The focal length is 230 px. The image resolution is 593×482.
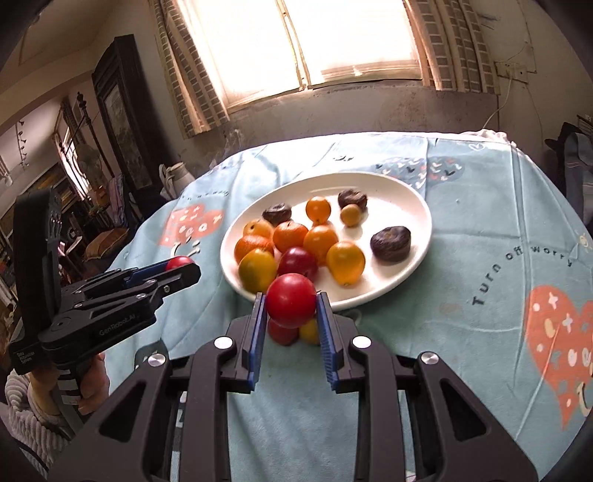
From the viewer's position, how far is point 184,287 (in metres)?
0.169

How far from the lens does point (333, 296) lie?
21.0 cm

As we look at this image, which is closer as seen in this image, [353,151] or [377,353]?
[377,353]

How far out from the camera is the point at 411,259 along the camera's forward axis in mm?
201

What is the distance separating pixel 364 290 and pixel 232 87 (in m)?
1.367

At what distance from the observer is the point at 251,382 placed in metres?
0.061

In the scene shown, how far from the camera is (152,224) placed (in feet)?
1.515

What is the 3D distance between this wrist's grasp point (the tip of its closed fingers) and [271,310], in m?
0.018

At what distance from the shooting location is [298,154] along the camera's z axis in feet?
1.832

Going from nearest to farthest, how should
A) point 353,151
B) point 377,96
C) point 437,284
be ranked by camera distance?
point 437,284 < point 353,151 < point 377,96

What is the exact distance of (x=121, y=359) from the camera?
0.682 ft

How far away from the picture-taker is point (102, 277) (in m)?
0.154

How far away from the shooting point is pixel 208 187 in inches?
21.70

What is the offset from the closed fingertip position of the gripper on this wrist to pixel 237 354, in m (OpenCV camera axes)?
(-0.021, 0.003, -0.057)

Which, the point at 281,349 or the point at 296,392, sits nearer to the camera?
the point at 296,392

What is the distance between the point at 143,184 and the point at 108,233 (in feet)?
1.838

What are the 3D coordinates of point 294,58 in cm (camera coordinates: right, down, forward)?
(0.3, -83.1, 78.7)

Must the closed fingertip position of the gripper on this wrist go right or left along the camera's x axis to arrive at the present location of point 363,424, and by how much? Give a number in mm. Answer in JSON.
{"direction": "right", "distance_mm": 17}

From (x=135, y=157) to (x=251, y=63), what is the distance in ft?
3.561

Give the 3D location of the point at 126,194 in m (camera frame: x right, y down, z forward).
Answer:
(-1.452, -0.414, 1.566)

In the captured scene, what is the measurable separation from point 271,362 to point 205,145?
1.468 metres

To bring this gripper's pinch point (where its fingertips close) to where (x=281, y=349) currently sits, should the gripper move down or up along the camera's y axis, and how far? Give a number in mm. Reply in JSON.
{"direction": "down", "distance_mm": 60}

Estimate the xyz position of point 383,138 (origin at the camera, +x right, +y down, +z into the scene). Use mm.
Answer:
(221, -255, 493)

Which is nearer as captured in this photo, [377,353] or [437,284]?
[377,353]

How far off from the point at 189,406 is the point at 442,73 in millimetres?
929

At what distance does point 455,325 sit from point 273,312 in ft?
0.505

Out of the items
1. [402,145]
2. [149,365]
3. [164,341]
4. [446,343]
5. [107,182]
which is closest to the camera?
[149,365]
